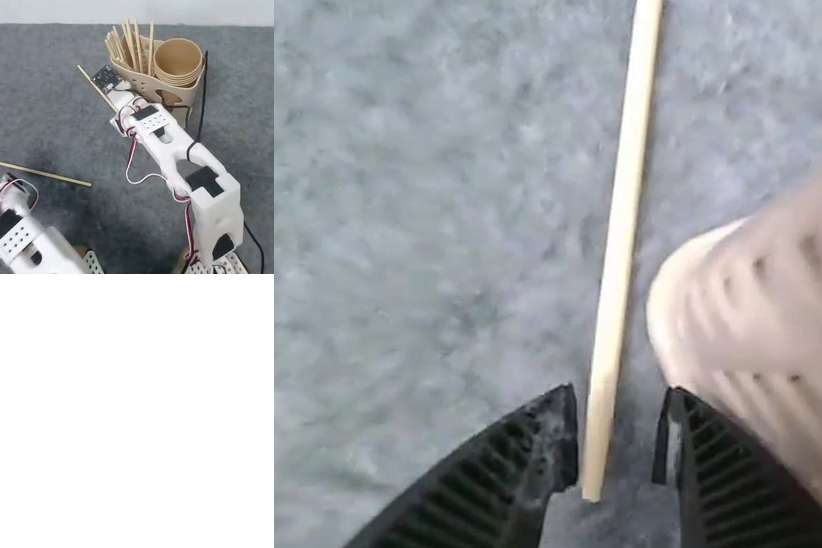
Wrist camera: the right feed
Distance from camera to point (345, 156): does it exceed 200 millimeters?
Nope
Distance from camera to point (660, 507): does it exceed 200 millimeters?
Nope
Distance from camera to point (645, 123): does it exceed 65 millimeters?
Yep
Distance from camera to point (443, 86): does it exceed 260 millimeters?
Nope
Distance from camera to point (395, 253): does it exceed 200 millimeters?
Nope
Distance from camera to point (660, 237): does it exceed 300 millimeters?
Nope
